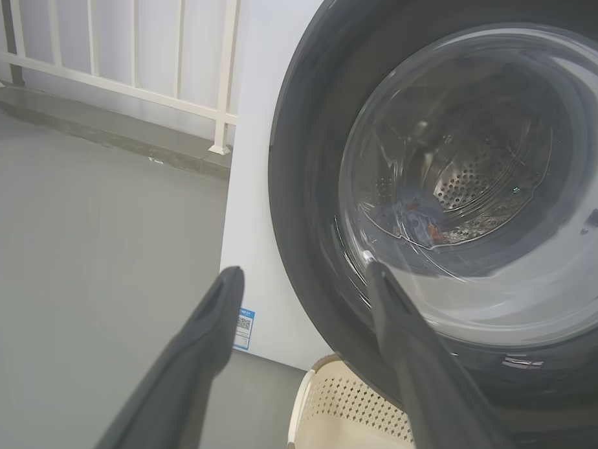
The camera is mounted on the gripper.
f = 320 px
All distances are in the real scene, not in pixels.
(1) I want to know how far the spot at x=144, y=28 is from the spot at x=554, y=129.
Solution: about 1160 mm
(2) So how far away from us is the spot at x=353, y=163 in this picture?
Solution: about 412 mm
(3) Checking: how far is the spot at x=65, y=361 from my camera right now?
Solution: about 543 mm
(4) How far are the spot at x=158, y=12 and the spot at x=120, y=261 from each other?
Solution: about 782 mm
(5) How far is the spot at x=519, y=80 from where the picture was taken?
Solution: about 337 mm
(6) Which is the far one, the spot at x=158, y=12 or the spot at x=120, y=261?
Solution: the spot at x=158, y=12
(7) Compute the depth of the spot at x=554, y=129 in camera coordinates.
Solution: about 352 mm
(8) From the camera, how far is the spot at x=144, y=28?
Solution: about 1002 mm
